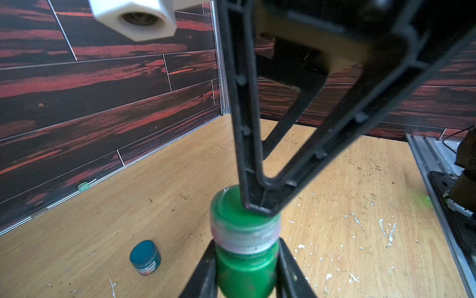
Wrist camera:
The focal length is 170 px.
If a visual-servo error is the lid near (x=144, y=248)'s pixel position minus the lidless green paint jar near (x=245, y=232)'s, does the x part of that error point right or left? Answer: Left
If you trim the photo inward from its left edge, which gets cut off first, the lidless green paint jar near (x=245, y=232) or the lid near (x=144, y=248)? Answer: The lid
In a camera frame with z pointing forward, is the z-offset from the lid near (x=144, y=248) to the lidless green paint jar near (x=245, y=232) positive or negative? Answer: Negative
